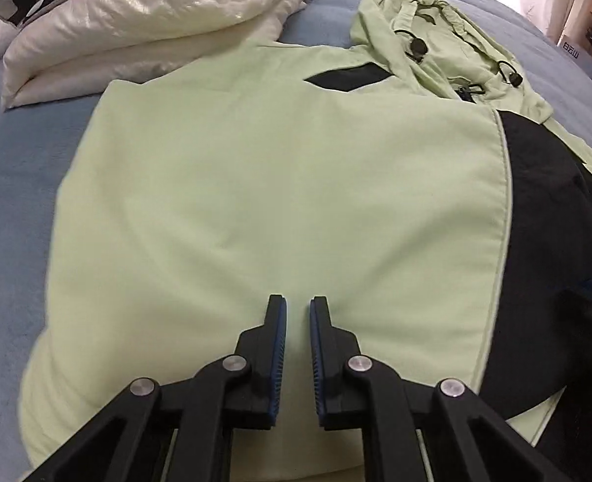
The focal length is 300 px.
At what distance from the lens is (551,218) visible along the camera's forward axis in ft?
0.467

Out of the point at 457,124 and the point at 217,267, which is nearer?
the point at 217,267

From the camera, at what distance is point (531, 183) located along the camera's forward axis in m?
0.153

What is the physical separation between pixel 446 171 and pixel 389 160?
33mm

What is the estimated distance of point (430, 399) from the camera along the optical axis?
0.223 ft

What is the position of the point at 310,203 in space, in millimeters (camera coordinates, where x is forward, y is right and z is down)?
(140, 7, -17)

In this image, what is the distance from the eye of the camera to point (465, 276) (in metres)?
0.121

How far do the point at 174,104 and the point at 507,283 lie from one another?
216 millimetres

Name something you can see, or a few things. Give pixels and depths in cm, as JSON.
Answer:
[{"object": "light-green hooded jacket", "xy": [267, 186], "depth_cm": 14.5}]

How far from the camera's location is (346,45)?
26.4cm

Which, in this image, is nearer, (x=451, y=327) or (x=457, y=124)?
(x=451, y=327)

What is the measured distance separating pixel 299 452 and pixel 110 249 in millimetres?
109

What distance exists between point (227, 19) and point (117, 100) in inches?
3.71

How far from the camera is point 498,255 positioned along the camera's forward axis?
0.419 feet

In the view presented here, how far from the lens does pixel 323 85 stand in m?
0.194

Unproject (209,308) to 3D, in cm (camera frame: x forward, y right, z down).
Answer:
(11.0, -3.3, 2.6)

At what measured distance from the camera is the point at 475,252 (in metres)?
0.127

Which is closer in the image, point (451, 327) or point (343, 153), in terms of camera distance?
point (451, 327)
